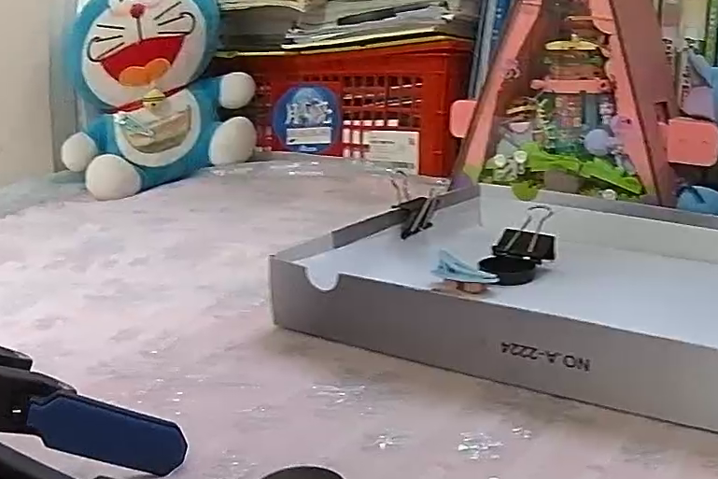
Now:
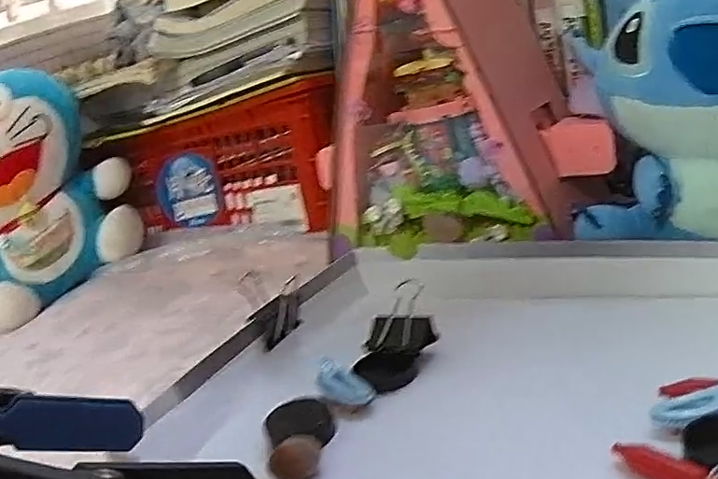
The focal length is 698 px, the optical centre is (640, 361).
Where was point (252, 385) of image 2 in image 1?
[387, 259]
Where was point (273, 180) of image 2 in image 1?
[394, 124]
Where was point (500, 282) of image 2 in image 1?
[608, 232]
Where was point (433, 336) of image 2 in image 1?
[551, 254]
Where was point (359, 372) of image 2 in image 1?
[483, 266]
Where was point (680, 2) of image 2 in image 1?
out of view
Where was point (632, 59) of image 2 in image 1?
out of view
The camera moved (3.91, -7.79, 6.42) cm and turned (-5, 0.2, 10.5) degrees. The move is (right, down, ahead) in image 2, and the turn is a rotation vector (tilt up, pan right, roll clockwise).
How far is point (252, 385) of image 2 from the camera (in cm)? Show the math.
In image 1: (387, 259)
Lens distortion: too large to triangulate
Estimated depth ≈ 32.1 cm
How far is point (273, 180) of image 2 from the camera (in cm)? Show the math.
In image 1: (394, 124)
Lens distortion: too large to triangulate
Estimated depth ≈ 54.0 cm
